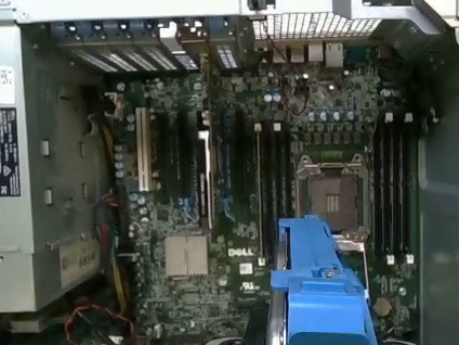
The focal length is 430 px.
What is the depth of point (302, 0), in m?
0.302
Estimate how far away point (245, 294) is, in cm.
46.8
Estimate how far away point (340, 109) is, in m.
0.455
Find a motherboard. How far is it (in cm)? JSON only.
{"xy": [339, 124], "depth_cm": 45.6}
